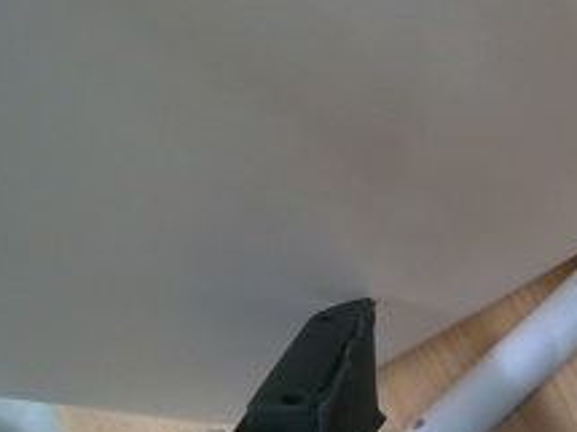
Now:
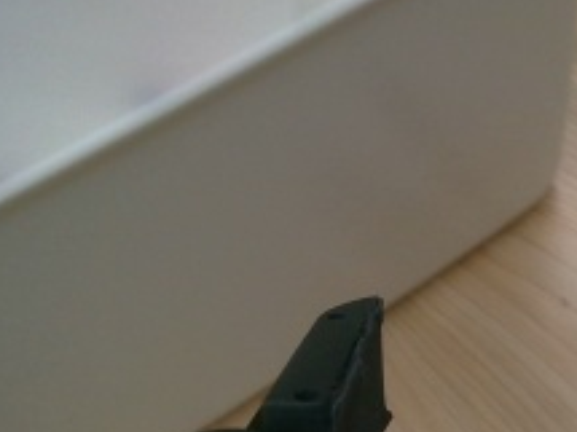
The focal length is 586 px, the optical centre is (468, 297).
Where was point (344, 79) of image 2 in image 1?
out of view
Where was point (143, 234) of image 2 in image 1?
out of view
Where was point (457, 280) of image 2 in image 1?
out of view
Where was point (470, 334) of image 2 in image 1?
out of view
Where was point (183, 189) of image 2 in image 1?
out of view
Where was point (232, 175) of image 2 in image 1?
out of view
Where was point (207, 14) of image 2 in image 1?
out of view
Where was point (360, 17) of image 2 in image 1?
out of view
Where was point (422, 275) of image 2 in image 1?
out of view
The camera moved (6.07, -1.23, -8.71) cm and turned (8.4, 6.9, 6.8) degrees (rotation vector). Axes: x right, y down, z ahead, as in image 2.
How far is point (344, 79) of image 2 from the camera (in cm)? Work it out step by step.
Same point in image 1: out of view, so can't triangulate
Depth ≈ 13.2 cm
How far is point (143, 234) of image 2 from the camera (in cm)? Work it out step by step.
Same point in image 1: out of view, so can't triangulate
Depth ≈ 12.9 cm
